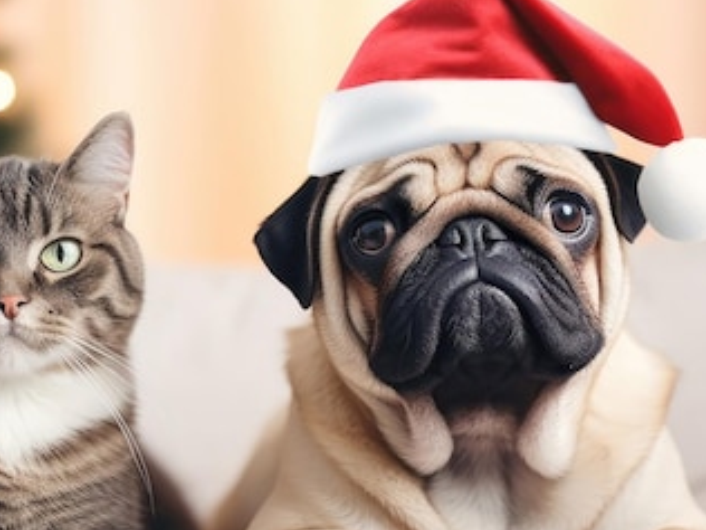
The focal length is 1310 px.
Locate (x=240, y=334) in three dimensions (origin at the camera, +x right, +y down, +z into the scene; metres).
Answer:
(-0.17, 0.11, 2.00)

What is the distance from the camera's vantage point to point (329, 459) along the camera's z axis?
1430 mm

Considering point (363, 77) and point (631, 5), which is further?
point (631, 5)

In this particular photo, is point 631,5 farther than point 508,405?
Yes

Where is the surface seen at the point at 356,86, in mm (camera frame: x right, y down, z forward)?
(3, -192, 1411)

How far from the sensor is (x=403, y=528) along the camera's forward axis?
4.52ft

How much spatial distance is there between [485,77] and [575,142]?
0.11 m

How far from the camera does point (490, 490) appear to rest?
140 centimetres

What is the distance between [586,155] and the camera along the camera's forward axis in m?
1.39

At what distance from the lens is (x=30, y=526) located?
132 centimetres

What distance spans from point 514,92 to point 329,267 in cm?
26

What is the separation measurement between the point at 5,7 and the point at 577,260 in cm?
248

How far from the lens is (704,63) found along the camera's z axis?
3.25 m

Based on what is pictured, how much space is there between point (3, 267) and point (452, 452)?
19.9 inches

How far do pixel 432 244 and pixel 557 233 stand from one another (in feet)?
0.43

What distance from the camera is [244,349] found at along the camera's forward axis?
1987mm

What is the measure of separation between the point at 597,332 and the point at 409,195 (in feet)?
0.74

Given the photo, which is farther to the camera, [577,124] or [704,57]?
[704,57]

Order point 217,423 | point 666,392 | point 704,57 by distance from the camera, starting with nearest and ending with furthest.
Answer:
1. point 666,392
2. point 217,423
3. point 704,57

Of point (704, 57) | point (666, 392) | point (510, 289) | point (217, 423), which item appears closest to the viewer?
point (510, 289)

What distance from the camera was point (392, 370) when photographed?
4.19 feet

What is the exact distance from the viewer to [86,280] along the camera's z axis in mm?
1387

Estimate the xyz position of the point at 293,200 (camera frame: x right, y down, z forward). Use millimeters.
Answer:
(-64, -70, 1407)
